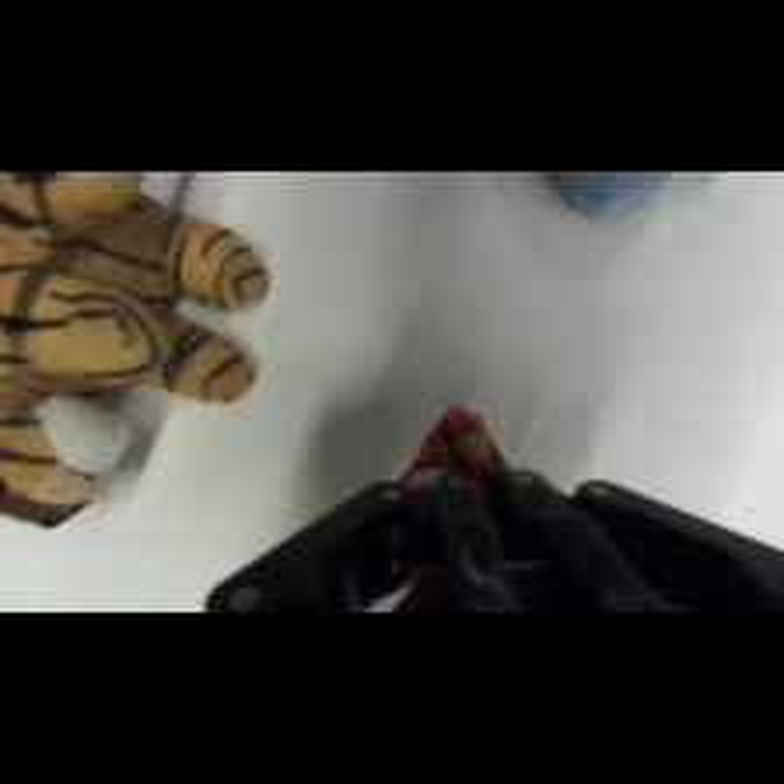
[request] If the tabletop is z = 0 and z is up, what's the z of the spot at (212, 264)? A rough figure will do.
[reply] 0.02 metres
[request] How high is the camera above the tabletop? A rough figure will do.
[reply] 0.20 metres
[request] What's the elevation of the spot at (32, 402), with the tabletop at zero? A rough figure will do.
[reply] 0.05 metres
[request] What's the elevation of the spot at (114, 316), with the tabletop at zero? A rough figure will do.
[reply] 0.07 metres
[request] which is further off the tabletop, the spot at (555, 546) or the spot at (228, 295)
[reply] the spot at (555, 546)
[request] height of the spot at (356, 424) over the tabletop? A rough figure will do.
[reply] 0.00 metres
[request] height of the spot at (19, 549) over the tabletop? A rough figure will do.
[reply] 0.00 metres
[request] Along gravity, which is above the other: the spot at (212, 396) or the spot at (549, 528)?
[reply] the spot at (549, 528)
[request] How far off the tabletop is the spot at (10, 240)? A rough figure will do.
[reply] 0.06 metres
